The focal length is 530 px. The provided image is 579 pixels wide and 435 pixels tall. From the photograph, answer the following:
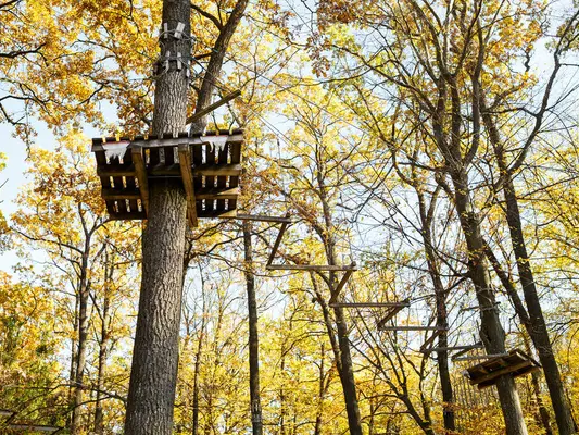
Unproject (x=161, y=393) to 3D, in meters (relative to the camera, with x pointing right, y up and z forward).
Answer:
(-1.09, -1.49, 4.48)

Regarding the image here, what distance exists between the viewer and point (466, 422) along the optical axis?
1187cm

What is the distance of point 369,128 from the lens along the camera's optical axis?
808 cm

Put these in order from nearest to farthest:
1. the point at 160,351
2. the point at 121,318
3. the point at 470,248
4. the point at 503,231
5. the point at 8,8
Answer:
the point at 160,351
the point at 470,248
the point at 8,8
the point at 503,231
the point at 121,318

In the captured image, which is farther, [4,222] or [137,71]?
[4,222]

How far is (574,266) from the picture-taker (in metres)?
12.1

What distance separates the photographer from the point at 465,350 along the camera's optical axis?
302 inches

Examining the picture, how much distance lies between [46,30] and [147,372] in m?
7.68

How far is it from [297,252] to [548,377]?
6002 mm

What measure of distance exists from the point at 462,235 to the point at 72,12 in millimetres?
8495

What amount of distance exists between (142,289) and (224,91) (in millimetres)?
5116

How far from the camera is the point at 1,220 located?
1403 centimetres

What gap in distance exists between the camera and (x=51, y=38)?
9.57m

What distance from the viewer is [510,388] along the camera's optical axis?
7395 mm

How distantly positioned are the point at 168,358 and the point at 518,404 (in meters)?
5.08

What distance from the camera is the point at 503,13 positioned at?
8741 millimetres

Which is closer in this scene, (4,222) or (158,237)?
(158,237)

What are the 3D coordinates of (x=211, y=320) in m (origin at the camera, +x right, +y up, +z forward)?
(-2.68, -3.52, 18.05)

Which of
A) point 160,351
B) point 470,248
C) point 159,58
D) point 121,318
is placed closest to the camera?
point 160,351

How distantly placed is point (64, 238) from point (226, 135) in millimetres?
11606

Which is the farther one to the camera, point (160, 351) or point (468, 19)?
point (468, 19)

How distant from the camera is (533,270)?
36.9 ft

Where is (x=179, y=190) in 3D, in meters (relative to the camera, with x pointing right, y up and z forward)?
(-1.11, 0.27, 5.32)
